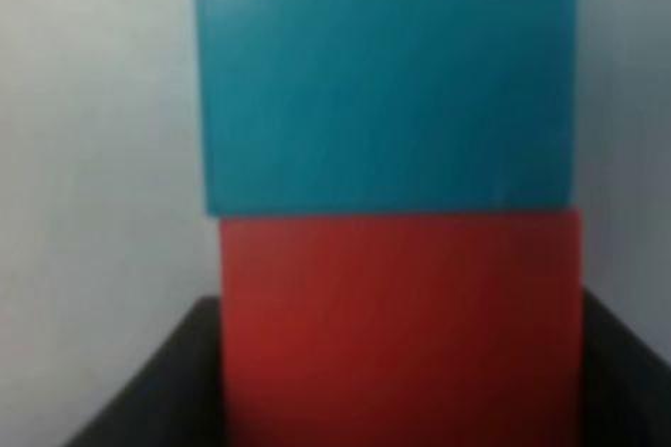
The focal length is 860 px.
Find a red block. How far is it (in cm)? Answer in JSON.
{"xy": [402, 332], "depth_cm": 10.2}
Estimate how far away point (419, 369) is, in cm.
10.2
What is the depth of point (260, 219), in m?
0.098
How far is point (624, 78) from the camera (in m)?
0.128
